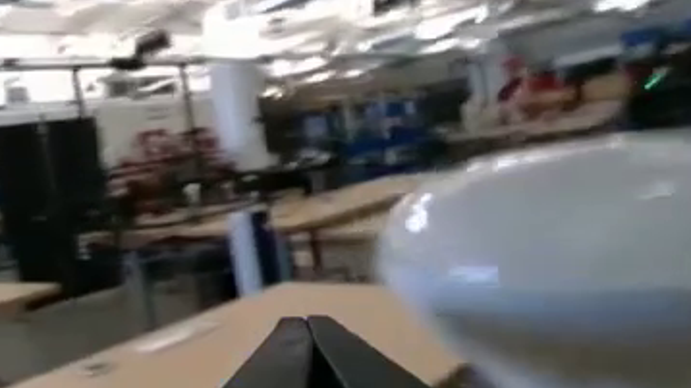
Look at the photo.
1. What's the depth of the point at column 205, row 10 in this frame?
543.7cm
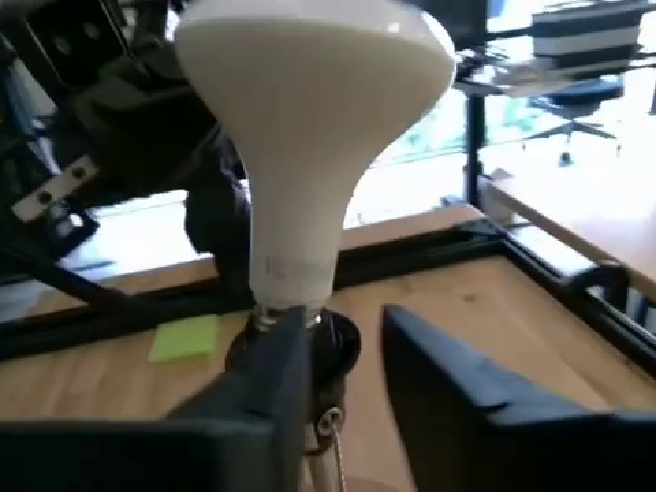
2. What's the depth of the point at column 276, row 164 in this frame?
11.6cm
